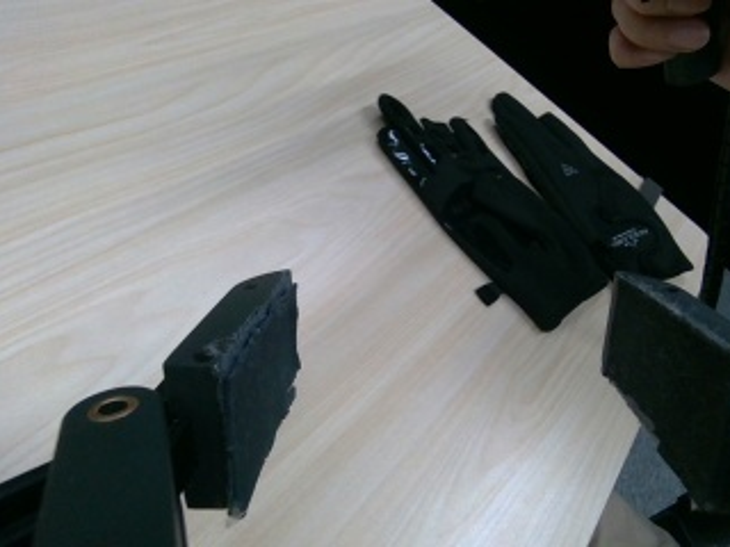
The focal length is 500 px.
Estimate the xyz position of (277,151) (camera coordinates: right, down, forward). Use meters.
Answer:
(-0.058, -0.082, 0.340)

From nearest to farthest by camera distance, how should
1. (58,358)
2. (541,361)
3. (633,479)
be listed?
(58,358) < (541,361) < (633,479)

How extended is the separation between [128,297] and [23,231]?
62mm

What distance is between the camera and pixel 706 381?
70 millimetres

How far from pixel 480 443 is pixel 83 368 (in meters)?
0.200

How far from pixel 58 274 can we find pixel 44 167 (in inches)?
2.74

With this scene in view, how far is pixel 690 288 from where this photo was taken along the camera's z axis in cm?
39.4

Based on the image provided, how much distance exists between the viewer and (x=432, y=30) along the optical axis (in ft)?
1.606

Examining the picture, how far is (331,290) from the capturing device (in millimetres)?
294

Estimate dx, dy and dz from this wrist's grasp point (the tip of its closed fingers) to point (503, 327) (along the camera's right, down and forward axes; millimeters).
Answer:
(71, 27, 204)

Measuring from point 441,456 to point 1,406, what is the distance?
0.199 metres

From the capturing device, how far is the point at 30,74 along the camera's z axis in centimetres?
31.6

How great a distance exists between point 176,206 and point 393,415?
0.560 ft

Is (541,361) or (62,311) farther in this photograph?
(541,361)

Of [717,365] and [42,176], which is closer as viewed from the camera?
[717,365]

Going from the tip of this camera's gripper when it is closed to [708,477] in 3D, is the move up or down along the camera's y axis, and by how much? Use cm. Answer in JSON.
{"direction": "down", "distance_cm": 2.4}

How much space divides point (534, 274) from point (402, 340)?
11.2 centimetres

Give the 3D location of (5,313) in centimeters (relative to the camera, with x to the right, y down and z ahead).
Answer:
(-16.2, 1.8, 23.8)

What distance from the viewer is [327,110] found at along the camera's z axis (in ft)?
1.240

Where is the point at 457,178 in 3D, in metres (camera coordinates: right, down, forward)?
(0.069, -0.070, 0.362)

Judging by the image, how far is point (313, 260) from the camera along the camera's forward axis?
0.991ft

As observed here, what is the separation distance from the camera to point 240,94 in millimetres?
359

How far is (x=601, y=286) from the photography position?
0.349 m

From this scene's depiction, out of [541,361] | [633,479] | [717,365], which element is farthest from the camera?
[633,479]

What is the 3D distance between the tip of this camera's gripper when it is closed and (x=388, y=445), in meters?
0.164

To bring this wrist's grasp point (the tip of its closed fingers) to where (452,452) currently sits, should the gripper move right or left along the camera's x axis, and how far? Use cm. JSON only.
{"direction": "right", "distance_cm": 2.8}

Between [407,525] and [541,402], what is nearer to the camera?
[407,525]
